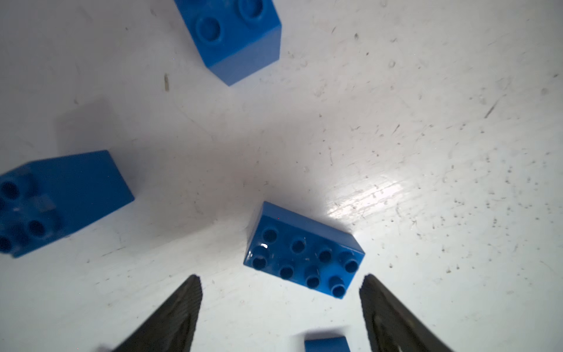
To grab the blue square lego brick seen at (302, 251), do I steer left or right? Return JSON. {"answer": "right"}
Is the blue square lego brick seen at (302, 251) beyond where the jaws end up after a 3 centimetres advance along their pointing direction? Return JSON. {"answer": false}
